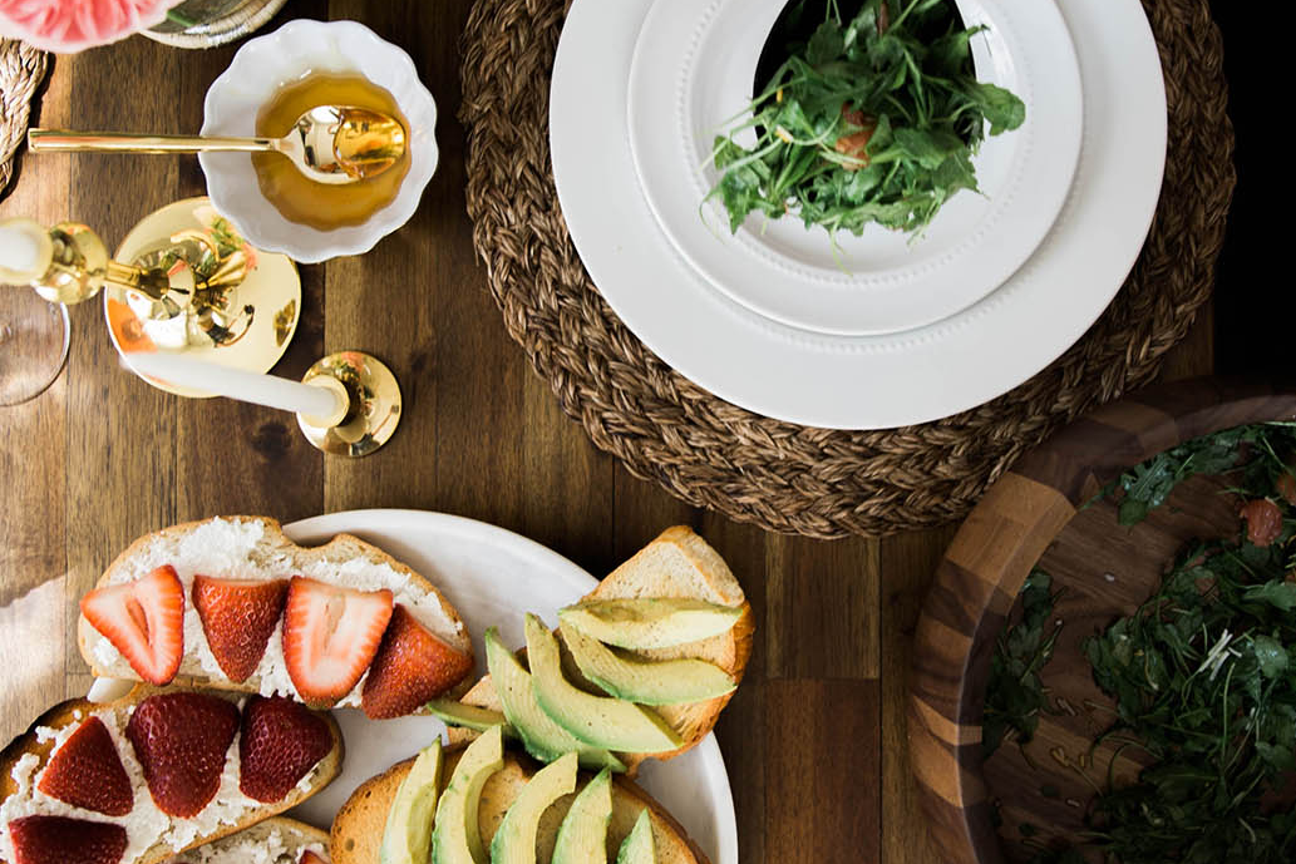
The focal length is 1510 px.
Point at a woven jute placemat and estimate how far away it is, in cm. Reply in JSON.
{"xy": [651, 389], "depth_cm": 70.2}
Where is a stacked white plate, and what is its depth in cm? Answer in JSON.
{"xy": [875, 281], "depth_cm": 66.0}
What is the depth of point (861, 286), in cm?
66.0
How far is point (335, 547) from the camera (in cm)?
69.9
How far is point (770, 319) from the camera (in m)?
0.664
